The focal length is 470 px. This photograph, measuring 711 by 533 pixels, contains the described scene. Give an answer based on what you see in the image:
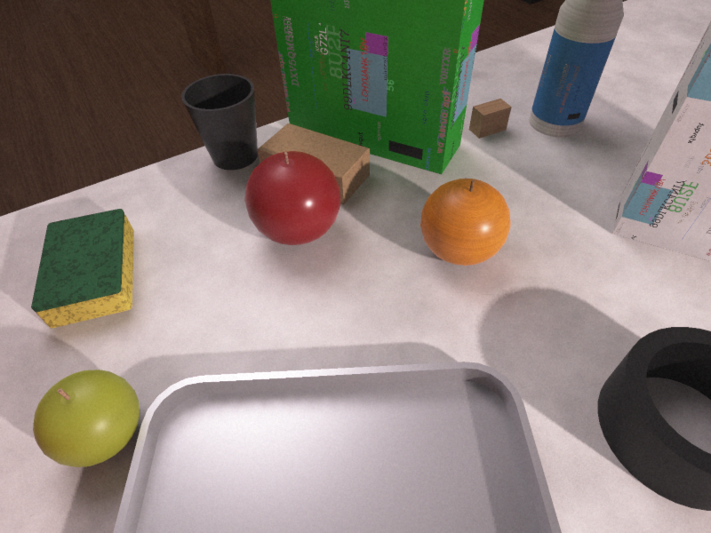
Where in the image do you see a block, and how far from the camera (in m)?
(490, 118), 0.525 m

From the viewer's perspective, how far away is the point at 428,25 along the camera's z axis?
0.40 meters

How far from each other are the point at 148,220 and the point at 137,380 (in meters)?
0.18

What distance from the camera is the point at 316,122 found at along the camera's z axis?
529mm

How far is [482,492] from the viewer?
0.954ft

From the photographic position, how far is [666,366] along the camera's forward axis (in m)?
0.33

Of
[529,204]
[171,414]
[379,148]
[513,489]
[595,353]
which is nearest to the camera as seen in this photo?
[513,489]

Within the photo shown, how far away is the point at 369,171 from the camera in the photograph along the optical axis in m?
0.50

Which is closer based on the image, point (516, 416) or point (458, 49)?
point (516, 416)

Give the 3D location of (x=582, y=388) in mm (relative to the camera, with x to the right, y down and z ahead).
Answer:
(162, 87, 337)

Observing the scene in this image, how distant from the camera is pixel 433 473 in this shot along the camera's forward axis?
0.980 ft

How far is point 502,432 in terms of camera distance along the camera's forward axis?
0.32 m

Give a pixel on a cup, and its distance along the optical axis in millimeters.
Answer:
(227, 123), 464 millimeters

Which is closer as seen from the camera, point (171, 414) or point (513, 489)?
point (513, 489)

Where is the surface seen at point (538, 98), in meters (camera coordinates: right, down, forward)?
(0.204, -0.188, 0.528)

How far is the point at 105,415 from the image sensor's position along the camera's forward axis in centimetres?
28.5

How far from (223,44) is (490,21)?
4.289 ft

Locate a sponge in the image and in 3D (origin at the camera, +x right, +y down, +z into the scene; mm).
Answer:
(85, 268), at (-221, 2, 386)

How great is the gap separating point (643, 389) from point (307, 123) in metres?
0.41

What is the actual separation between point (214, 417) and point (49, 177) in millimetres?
1657
